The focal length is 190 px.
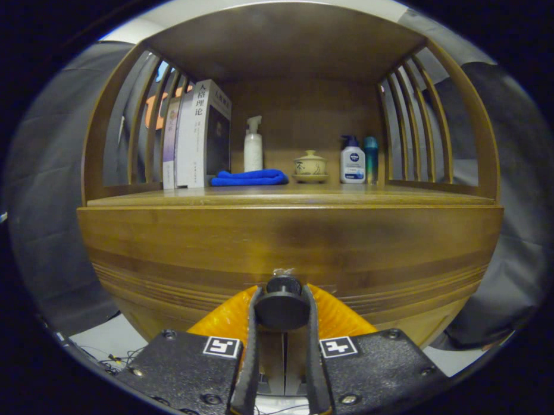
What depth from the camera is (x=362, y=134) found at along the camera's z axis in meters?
0.446

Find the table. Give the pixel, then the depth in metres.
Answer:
(290, 197), 0.132 metres

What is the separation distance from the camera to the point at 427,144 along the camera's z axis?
25.9cm

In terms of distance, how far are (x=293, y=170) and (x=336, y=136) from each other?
6.22 inches

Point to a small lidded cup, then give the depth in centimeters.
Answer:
(310, 166), 39.8 centimeters

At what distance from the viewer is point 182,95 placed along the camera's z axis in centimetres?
31.0

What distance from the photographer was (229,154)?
0.477 metres

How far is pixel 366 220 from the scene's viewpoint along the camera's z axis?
4.87 inches

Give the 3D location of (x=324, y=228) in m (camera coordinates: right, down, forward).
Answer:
(0.032, 0.016, 0.127)

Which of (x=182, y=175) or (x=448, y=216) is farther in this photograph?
(x=182, y=175)

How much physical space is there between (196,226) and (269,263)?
63 millimetres

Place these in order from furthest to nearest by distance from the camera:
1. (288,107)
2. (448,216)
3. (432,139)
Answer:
(288,107)
(432,139)
(448,216)

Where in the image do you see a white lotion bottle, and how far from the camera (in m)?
[352, 160], 0.426 m

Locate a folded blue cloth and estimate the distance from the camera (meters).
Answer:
[249,178], 0.346 meters

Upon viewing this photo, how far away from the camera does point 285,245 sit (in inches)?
5.15

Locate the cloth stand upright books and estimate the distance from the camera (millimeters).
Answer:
(202, 135), 319 millimeters

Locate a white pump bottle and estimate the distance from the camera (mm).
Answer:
(253, 145), 430 mm

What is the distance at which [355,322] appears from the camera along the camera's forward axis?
0.077 meters

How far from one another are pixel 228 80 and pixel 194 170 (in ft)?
1.220

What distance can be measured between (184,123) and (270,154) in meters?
0.236

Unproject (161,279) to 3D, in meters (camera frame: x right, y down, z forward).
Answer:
(-0.110, 0.076, 0.144)

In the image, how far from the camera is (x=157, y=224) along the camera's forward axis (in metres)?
0.137

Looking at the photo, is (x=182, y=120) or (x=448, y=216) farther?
(x=182, y=120)
